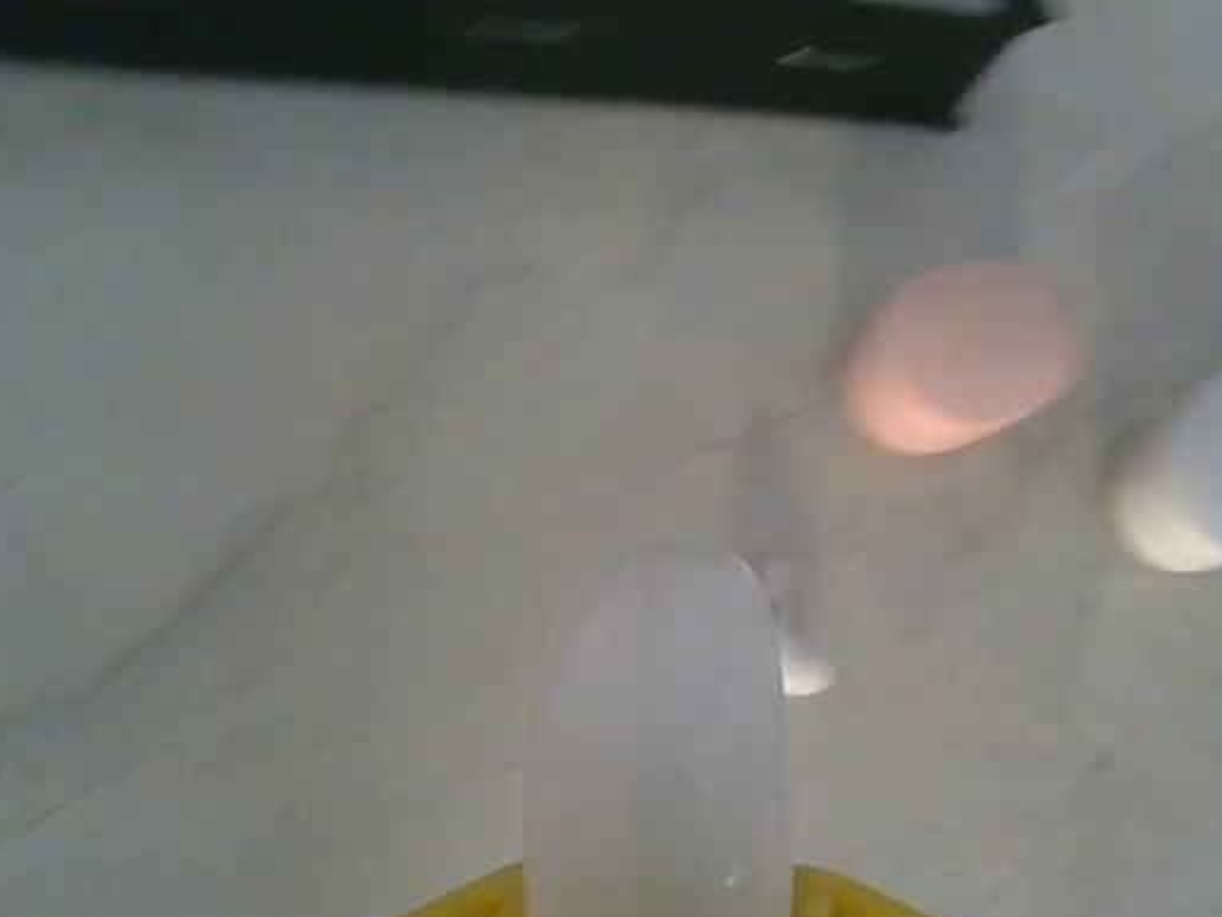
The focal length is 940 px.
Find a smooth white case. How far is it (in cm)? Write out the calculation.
Position in the image: (652, 739)
Endpoints: (524, 814), (790, 841)
Apparent size = √((790 - 524)² + (841 - 814)²) = 267 px
Actual size ≈ 1.9 cm
Depth = focal length × actual size / apparent size = 940 × 1.9 / 267 = 6.7 cm
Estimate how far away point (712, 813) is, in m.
0.063
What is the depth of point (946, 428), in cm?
21.8
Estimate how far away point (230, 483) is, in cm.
18.1
